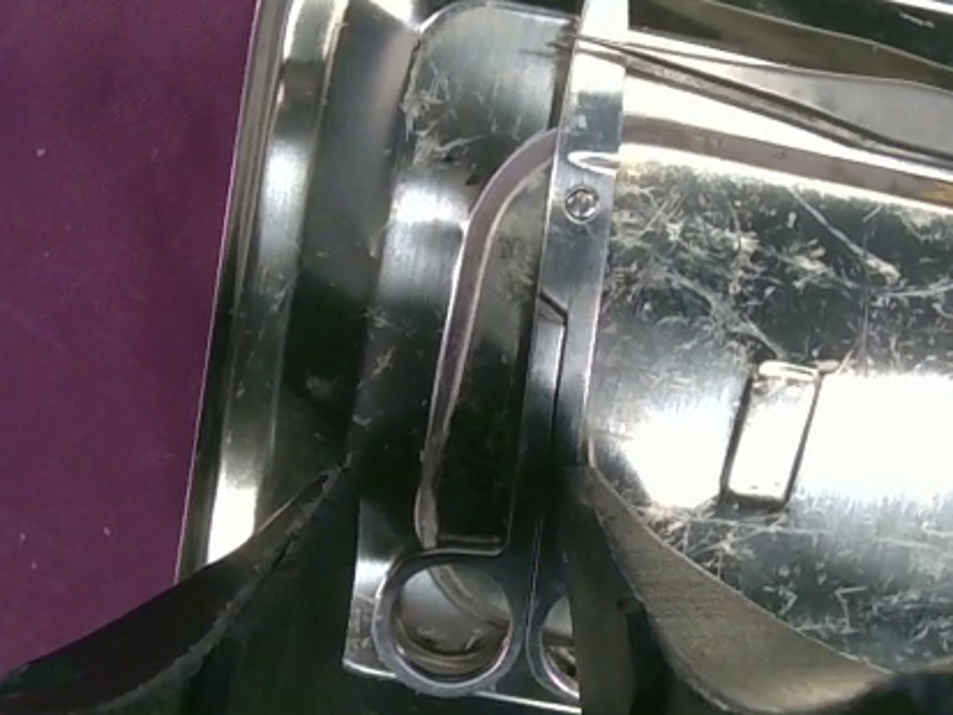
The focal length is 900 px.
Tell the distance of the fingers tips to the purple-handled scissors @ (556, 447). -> No purple-handled scissors visible.
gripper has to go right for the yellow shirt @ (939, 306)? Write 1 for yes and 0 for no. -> Yellow shirt not visible.
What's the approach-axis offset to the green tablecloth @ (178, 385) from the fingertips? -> Not in the image.
